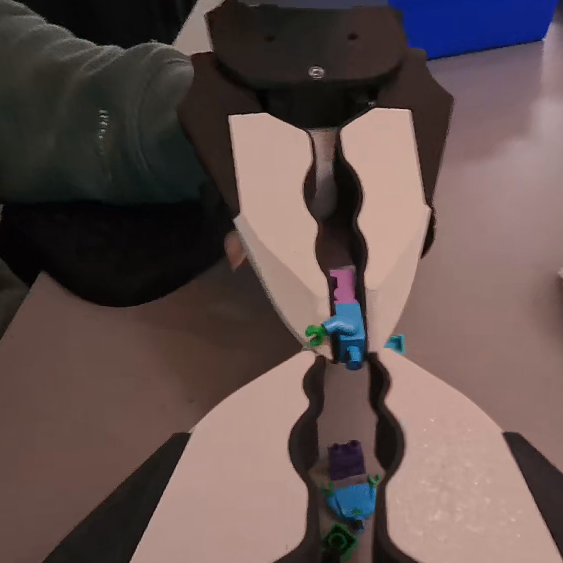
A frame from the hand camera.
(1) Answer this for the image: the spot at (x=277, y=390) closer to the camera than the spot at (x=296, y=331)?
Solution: Yep
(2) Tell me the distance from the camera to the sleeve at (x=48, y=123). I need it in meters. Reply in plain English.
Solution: It's 0.322 m away.
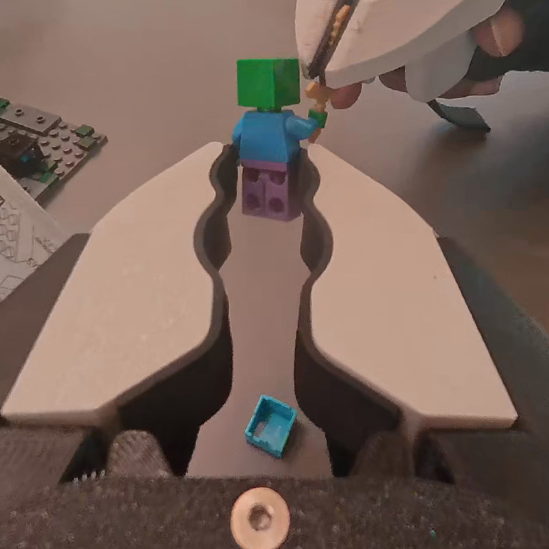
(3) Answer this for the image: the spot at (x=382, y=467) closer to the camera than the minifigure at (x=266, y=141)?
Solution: Yep
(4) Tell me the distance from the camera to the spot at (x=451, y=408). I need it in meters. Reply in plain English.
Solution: It's 0.069 m away.
